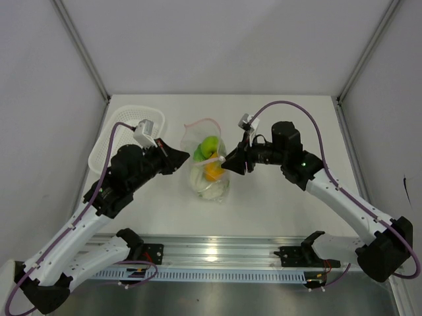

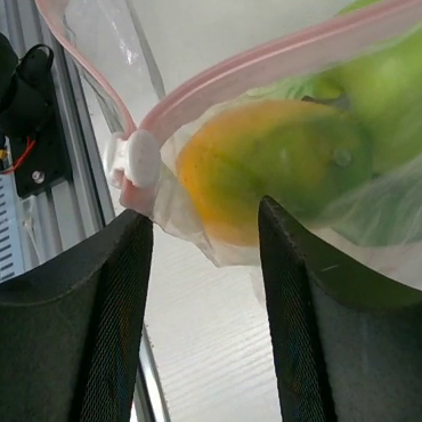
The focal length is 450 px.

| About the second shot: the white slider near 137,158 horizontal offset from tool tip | left: 0.019 m |
